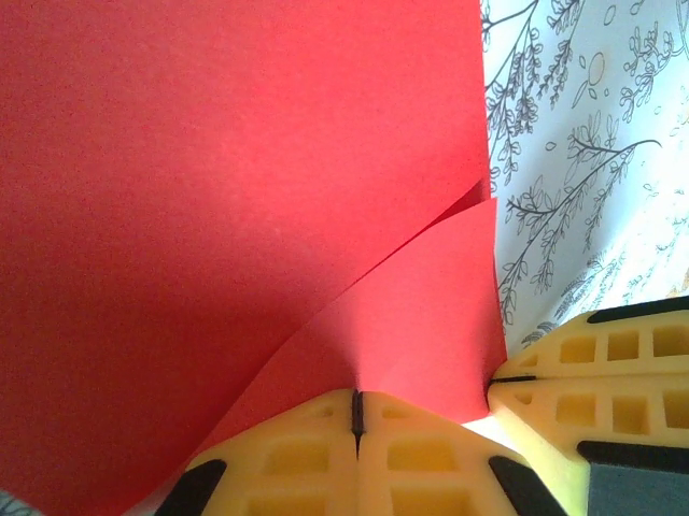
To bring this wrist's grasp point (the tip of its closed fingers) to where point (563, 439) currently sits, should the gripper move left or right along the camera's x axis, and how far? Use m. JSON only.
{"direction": "right", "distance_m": 0.052}

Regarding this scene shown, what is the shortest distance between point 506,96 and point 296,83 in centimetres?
5.7

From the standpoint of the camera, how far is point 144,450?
6.7 cm

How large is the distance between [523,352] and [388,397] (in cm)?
6.9

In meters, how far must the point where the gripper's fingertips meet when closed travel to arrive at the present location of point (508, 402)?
0.055

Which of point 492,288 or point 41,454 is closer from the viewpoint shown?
point 41,454

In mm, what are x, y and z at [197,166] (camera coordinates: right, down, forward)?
(-21, -13, 59)

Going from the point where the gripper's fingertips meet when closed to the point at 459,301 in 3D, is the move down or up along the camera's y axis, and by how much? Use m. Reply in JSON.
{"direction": "up", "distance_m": 0.023}

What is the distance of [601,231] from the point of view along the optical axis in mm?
158

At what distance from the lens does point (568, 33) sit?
10.6 centimetres

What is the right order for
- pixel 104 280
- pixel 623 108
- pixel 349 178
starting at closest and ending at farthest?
pixel 104 280
pixel 349 178
pixel 623 108

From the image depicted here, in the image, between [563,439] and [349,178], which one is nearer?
[349,178]

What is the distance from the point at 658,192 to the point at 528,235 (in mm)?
109

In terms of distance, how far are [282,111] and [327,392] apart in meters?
0.056

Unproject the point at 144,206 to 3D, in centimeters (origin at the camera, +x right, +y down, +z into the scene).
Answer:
(-2.7, -0.7, 5.6)

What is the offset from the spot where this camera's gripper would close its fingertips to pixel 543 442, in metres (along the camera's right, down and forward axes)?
(0.049, 0.013, 0.014)

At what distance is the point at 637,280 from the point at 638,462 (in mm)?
146

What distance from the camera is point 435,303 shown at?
10.2 cm

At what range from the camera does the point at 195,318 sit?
6.6cm

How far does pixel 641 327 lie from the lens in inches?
4.53

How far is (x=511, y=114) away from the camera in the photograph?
0.101m

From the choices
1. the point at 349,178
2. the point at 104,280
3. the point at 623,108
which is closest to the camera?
the point at 104,280

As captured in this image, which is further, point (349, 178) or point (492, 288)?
point (492, 288)

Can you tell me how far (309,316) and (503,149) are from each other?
64mm

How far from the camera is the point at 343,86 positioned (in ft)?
0.227

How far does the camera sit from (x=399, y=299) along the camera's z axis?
9.4 cm

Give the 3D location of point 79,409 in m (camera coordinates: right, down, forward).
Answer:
(-0.038, 0.021, 0.059)
